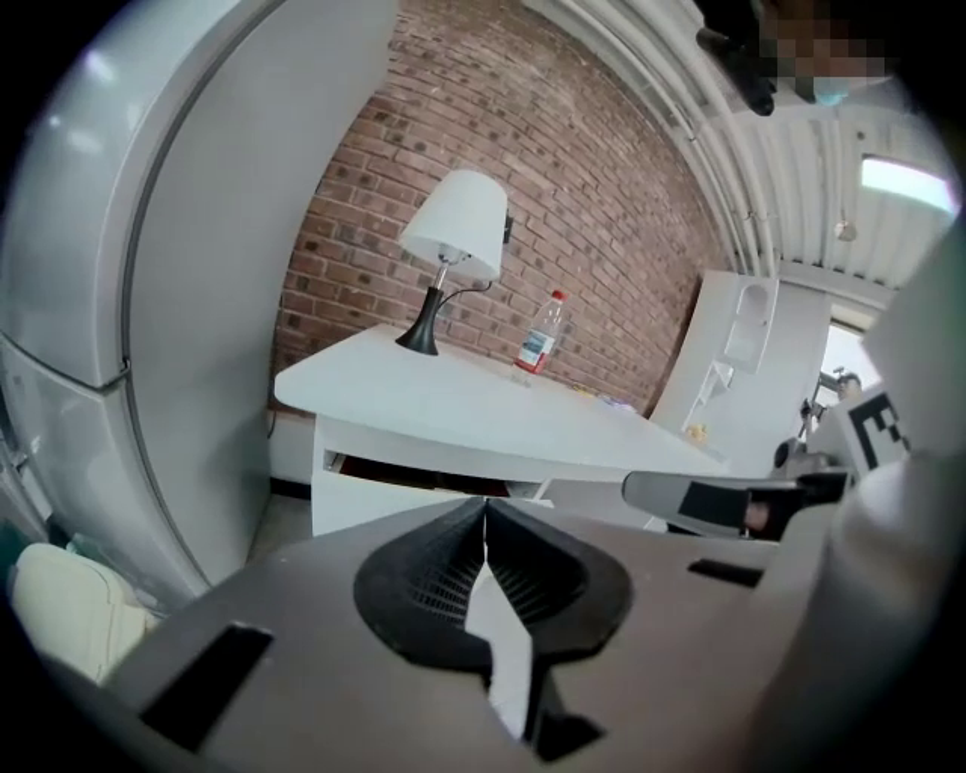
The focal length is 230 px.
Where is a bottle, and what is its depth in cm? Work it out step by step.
Pixel: (542, 335)
Edges: (526, 370), (563, 292)
Span in pixels = sqrt((563 - 526)^2 + (370 - 292)^2) = 86 px
True span: about 19.7 cm
Distance = focal length * true span / span in pixels = 230 * 19.7 / 86 = 52.7 cm
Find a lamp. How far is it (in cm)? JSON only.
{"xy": [452, 227], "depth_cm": 33.4}
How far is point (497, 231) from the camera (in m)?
0.39
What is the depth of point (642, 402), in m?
1.45
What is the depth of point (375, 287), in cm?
64.3
